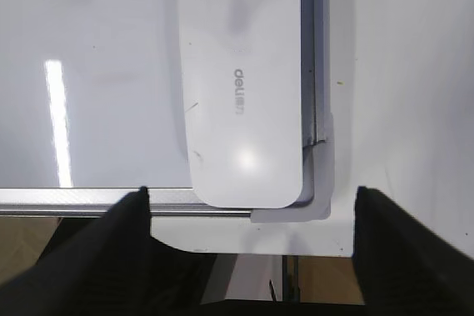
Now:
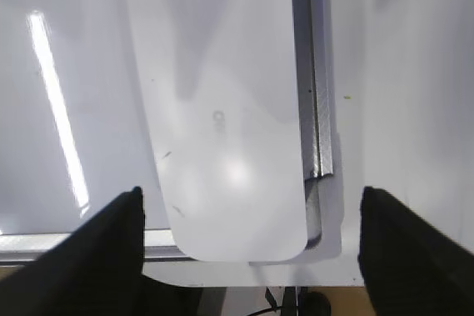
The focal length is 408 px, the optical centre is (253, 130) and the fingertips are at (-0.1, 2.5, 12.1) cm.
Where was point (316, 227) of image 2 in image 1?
[310, 191]
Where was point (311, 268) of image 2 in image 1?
[304, 235]
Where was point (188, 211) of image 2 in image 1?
[207, 158]
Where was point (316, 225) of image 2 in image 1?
[310, 189]
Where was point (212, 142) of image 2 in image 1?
[232, 104]
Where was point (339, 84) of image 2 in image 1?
[333, 70]
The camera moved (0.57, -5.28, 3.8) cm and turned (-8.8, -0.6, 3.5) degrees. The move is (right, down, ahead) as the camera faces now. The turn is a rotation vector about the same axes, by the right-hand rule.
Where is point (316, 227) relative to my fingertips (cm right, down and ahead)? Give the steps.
In image 1: (310, 191)
Lens distortion: small
Without the rotation = (310, 191) rotated by (8.8, 0.6, -3.5) degrees = (315, 124)
Shift in y = 124 - 227 = -103 px
Pixels from centre = 124 - 130 = -6 px
Depth = (focal length * move down - pixels from centre * move ahead) / shift = (408 * (-5.28) - (-6) * 3.8) / (-103) = (-2154.24 - (-22.8)) / (-103) = -2131.44 / (-103) = 20.7 cm
Right of the camera = (x - centre x) * depth / focal length = (316 - 253) * 20.7 / 408 = 3.2 cm
Down from the camera = (y - centre y) * depth / focal length = (227 - 130) * 20.7 / 408 = 4.9 cm
From the fingertips = (right, down, depth) - fingertips = (3.2, 4.9, 20.7) - (-0.1, 2.5, 12.1) = (3.3, 2.4, 8.6) cm
Between the fingers? no
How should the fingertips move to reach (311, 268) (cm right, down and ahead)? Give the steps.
In image 1: (304, 235)
Lens distortion: small
Without the rotation = (304, 235) rotated by (8.8, 0.6, -3.5) degrees = (311, 167)
Shift in y = 167 - 268 = -101 px
Pixels from centre = 167 - 130 = 37 px
Depth = (focal length * move down - pixels from centre * move ahead) / shift = (408 * (-5.28) - 37 * 3.8) / (-101) = (-2154.24 - 140.6) / (-101) = -2294.84 / (-101) = 22.7 cm
Right of the camera = (x - centre x) * depth / focal length = (311 - 253) * 22.7 / 408 = 3.2 cm
Down from the camera = (y - centre y) * depth / focal length = (268 - 130) * 22.7 / 408 = 7.7 cm
From the fingertips = (right, down, depth) - fingertips = (3.2, 7.7, 22.7) - (-0.1, 2.5, 12.1) = (3.3, 5.2, 10.6) cm
Between the fingers? no
